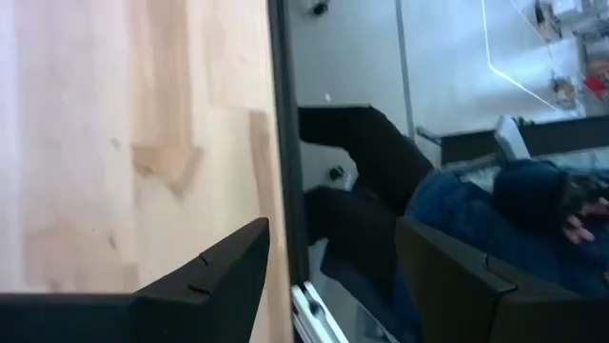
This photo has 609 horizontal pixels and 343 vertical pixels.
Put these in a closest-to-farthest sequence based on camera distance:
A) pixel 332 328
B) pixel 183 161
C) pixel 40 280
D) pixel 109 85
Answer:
pixel 40 280
pixel 109 85
pixel 183 161
pixel 332 328

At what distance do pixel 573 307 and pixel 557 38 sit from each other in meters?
4.12

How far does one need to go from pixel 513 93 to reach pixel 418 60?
1.48 meters

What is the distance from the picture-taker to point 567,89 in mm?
3016

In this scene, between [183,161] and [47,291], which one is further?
[183,161]

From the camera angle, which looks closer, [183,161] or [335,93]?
[183,161]

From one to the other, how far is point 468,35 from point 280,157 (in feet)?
8.04

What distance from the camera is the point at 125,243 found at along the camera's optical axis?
0.503 ft

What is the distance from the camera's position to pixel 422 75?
5.532 feet

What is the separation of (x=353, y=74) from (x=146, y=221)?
1.29m

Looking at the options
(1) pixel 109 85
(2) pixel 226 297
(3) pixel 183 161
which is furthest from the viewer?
(3) pixel 183 161

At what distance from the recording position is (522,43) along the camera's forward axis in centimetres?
265.6

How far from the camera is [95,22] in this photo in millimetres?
152

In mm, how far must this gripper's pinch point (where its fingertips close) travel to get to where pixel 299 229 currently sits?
119

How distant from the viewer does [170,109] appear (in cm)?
17.4

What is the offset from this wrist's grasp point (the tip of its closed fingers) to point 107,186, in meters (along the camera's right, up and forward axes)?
(-0.108, 0.013, 0.040)

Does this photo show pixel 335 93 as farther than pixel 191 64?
Yes

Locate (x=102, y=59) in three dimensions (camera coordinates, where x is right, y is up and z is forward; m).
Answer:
(-0.103, 0.058, 0.153)

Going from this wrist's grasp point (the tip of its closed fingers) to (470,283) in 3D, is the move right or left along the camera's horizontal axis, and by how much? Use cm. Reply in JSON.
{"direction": "right", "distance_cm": 2.5}

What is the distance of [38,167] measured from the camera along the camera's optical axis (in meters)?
0.13

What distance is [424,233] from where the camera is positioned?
8.9cm

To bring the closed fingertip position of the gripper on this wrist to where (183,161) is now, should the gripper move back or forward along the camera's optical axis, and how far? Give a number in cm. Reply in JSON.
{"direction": "forward", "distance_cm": 6.6}

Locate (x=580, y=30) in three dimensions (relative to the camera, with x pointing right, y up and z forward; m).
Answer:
(2.641, 1.391, 2.946)

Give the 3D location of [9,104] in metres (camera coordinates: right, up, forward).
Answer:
(-0.126, 0.030, 0.129)

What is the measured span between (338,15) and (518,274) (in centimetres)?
142.5

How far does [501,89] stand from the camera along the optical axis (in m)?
2.44

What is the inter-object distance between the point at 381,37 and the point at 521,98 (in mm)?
1993
